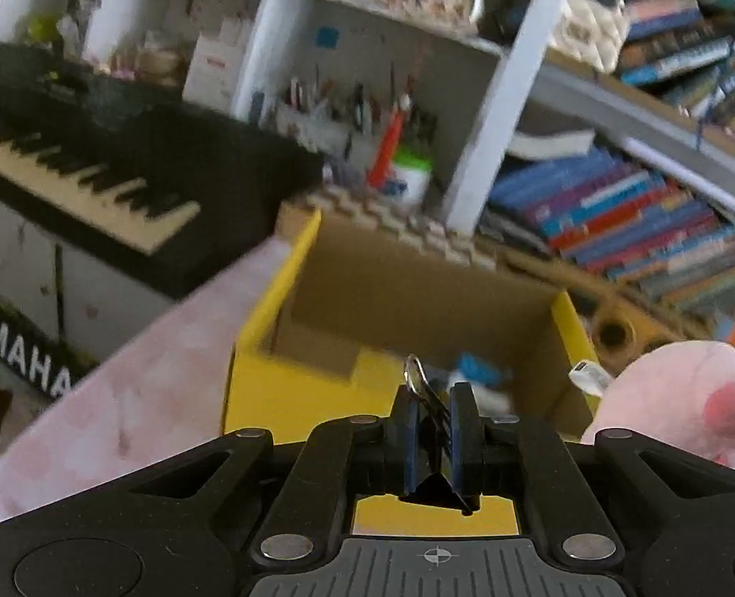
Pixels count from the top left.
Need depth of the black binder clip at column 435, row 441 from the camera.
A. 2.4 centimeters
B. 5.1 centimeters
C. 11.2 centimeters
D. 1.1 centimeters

C. 11.2 centimeters

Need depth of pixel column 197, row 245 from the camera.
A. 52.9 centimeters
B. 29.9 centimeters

A. 52.9 centimeters

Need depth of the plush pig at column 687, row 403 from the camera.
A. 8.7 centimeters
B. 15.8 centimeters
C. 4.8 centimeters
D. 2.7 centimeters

B. 15.8 centimeters

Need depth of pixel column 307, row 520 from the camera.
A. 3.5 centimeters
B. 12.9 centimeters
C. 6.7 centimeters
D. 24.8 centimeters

C. 6.7 centimeters

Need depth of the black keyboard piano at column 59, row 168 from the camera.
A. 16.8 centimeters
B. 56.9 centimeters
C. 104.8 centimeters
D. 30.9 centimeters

B. 56.9 centimeters

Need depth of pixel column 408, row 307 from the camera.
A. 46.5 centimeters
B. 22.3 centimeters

A. 46.5 centimeters

